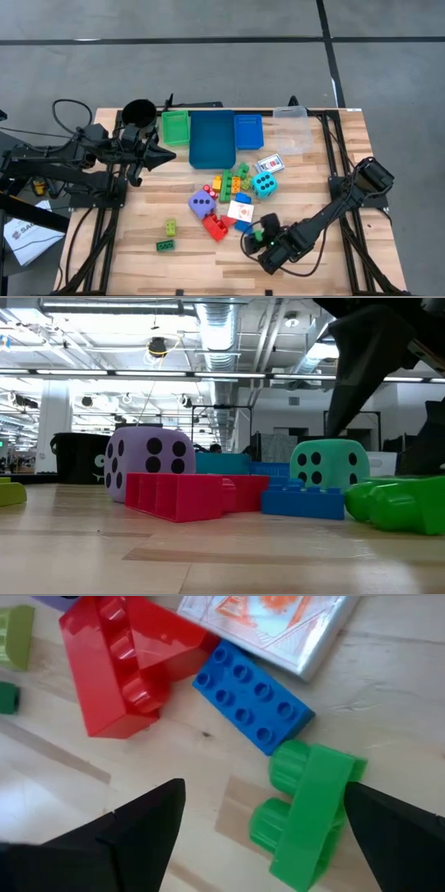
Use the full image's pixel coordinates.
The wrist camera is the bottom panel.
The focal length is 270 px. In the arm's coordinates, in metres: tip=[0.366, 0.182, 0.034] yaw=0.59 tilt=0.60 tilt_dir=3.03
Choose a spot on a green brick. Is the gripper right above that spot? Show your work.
Green brick: at (309, 811)
Where the gripper would land: (282, 785)
Error right in the picture: about 0.014 m
Error up in the picture: about -0.010 m
Picture right, in the arm's axes = (cos(yaw), sin(yaw)) = (cos(0.59), sin(0.59)) = (0.831, 0.556)
Picture up, in the arm's axes = (-sin(yaw), cos(yaw)) = (-0.556, 0.831)
Move = error right * picture right + error up * picture up = 0.014 * (0.831, 0.556) + (-0.010) * (-0.556, 0.831) = (0.017, -0.001) m
Target = tip + move = (0.366, 0.182) + (0.017, -0.001) = (0.383, 0.181) m
Distance to move = sqrt(0.017^2 + (-0.001)^2) = 0.017 m
Lined up (within 0.02 m)? 0.017 < 0.02, so yes
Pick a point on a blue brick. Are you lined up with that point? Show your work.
Blue brick: at (252, 695)
Where the gripper would land: (282, 785)
Error right in the picture: about -0.018 m
Error up in the picture: about 0.046 m
Picture right, in the arm's axes = (cos(yaw), sin(yaw)) = (cos(0.59), sin(0.59)) = (0.831, 0.556)
Picture up, in the arm's axes = (-sin(yaw), cos(yaw)) = (-0.556, 0.831)
Move = error right * picture right + error up * picture up = -0.018 * (0.831, 0.556) + 0.046 * (-0.556, 0.831) = (-0.041, 0.028) m
Target = tip + move = (0.366, 0.182) + (-0.041, 0.028) = (0.325, 0.210) m
Distance to move = sqrt((-0.041)^2 + 0.028^2) = 0.050 m
Lined up (within 0.02 m)? 0.050 >= 0.02, so no
